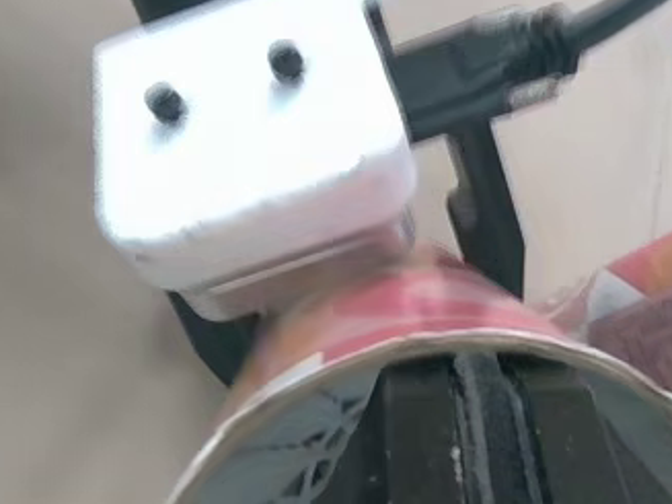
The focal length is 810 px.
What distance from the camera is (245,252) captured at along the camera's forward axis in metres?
0.125

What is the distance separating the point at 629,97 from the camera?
0.405m

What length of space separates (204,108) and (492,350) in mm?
68

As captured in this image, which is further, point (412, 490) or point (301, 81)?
point (301, 81)

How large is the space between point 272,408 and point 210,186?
4.3 centimetres

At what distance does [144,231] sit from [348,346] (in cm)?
4.2

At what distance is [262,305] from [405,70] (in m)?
0.047

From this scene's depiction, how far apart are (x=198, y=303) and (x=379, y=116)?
0.044 meters

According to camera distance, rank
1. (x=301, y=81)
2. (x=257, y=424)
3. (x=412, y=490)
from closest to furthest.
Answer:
1. (x=412, y=490)
2. (x=257, y=424)
3. (x=301, y=81)

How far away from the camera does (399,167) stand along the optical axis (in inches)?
4.70

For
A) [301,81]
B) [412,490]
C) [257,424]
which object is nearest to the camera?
[412,490]

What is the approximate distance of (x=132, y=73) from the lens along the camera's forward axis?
5.54 inches

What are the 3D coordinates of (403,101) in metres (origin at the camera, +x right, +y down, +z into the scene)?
(0.012, -0.026, 0.138)

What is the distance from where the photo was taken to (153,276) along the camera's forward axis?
12.7 cm

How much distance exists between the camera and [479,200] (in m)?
0.189

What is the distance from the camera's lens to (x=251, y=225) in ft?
0.397

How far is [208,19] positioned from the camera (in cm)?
14.3

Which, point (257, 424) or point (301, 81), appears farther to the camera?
point (301, 81)

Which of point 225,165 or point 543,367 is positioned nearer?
point 543,367

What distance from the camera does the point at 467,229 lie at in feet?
0.656

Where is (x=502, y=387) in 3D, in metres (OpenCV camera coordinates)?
(0.016, 0.013, 0.077)

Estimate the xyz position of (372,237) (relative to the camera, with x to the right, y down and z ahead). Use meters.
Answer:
(0.006, -0.002, 0.131)

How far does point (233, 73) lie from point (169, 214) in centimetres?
2.8
